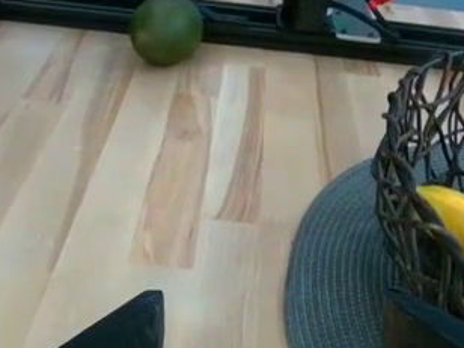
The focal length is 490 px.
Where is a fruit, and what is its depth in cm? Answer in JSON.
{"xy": [167, 18], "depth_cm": 47.1}
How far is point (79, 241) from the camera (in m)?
0.33
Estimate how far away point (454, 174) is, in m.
0.37
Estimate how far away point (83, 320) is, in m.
0.29
